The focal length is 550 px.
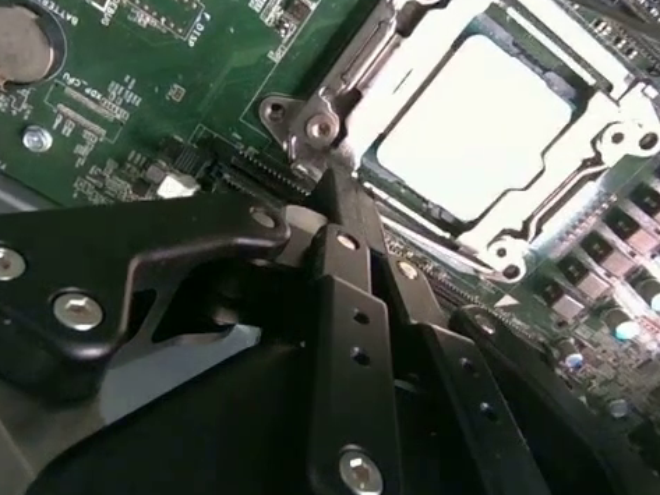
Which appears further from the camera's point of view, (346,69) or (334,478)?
(346,69)

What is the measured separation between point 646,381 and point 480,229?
0.108 metres

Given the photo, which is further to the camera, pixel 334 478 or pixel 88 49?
pixel 88 49

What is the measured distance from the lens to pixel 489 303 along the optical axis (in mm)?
198

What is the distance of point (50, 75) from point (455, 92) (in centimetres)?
11.2

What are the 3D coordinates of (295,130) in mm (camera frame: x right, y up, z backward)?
(-10, 33, -157)

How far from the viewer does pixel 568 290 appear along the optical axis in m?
0.192

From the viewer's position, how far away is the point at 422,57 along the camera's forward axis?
14.5cm

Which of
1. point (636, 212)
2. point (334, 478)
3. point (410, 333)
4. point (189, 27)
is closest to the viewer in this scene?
point (334, 478)

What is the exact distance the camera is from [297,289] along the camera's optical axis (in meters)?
0.109

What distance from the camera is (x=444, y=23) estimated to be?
0.462ft

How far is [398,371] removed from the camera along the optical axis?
0.102 meters

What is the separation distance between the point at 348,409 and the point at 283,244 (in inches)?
1.78

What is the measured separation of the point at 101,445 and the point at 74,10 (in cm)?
12.5

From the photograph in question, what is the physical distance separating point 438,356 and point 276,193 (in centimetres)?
8.9

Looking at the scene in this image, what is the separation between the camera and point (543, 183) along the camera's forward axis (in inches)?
6.58

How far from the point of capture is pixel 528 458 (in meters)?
0.079

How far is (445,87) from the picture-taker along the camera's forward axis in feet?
0.488

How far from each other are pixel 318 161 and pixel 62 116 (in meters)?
0.076

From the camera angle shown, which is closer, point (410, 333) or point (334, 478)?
point (334, 478)

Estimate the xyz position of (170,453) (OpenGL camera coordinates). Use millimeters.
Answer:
(-18, -24, -63)

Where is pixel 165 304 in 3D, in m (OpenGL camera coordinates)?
(-0.029, -0.010, -0.095)

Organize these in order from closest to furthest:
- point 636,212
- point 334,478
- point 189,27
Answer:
point 334,478, point 189,27, point 636,212
